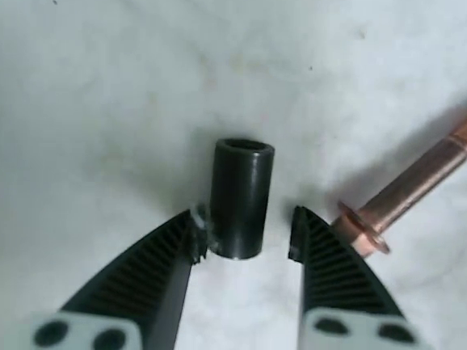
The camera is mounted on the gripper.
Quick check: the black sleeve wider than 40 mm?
no

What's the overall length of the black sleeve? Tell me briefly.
Roughly 38 mm at its longest.

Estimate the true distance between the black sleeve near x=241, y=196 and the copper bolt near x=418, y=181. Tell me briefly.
roughly 53 mm

